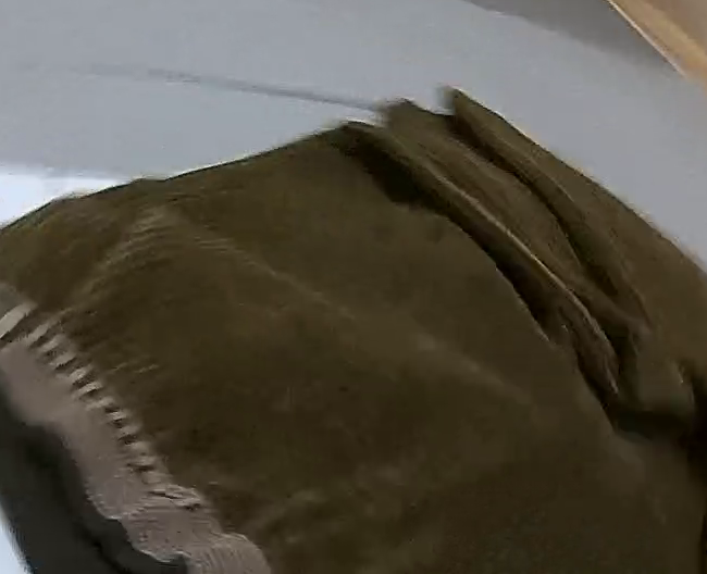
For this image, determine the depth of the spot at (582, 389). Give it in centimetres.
41.0

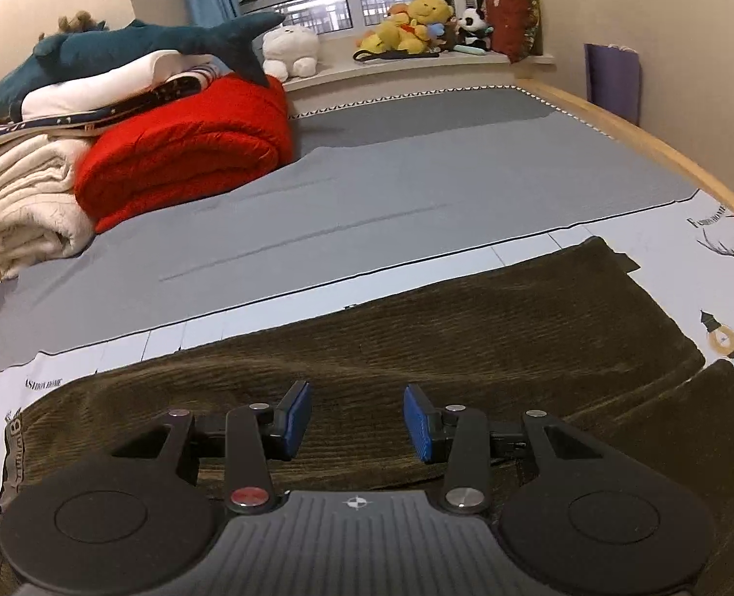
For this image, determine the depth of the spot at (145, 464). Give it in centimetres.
5.9

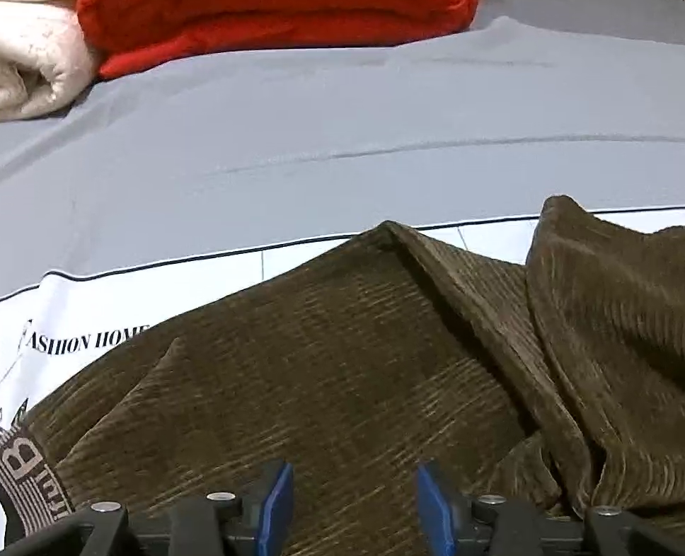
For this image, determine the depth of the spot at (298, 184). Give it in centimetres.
50.3

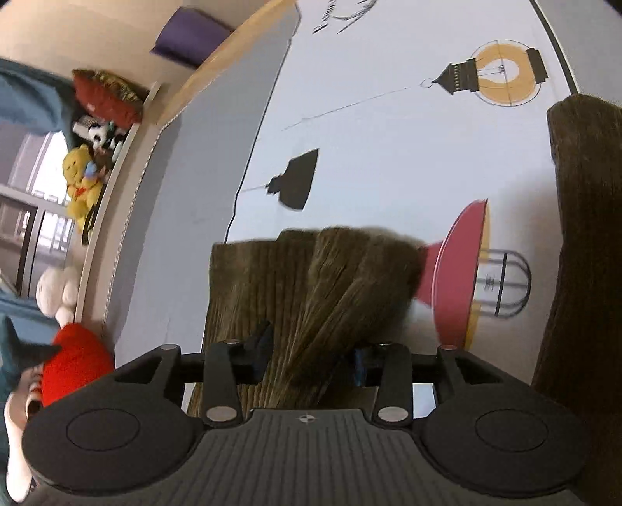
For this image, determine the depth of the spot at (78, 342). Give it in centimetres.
69.6

